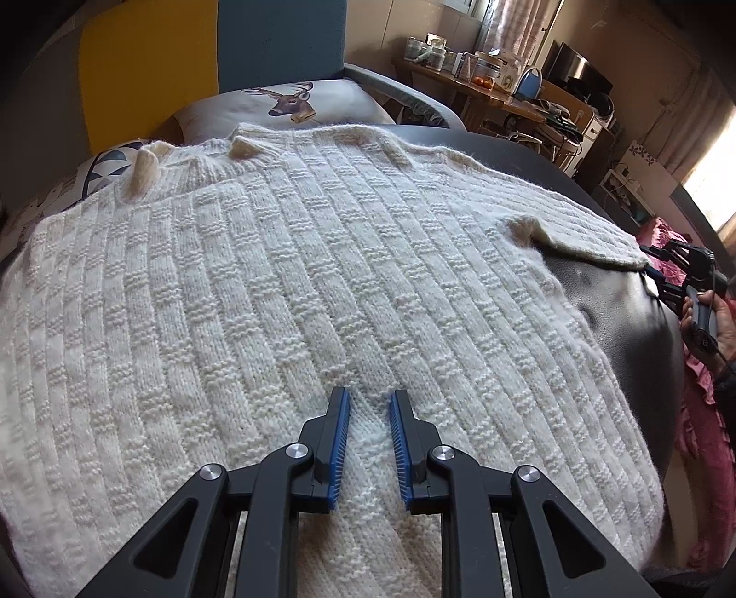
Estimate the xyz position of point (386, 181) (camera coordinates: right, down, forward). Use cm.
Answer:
(1.5, -11.5, 21.3)

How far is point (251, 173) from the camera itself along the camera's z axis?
0.617 feet

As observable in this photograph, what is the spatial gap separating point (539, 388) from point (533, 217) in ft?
0.546

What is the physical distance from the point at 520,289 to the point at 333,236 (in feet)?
0.432

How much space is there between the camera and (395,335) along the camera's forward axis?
0.141 meters

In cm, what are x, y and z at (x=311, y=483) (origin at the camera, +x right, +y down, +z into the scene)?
(-1.6, 4.5, 6.9)

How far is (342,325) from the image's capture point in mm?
139

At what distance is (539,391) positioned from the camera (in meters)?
0.137

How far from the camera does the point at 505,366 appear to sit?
14.1 cm

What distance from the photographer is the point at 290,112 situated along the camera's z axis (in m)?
0.471

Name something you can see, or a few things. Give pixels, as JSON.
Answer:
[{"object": "mat", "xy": [617, 313]}]

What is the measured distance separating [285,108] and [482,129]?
0.766 metres

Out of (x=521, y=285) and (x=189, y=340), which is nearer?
(x=189, y=340)

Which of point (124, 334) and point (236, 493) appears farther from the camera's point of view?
point (124, 334)

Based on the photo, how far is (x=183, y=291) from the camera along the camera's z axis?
12.8 centimetres

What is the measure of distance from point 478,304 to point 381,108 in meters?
0.683

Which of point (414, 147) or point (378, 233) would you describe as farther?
point (414, 147)

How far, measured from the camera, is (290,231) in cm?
16.5
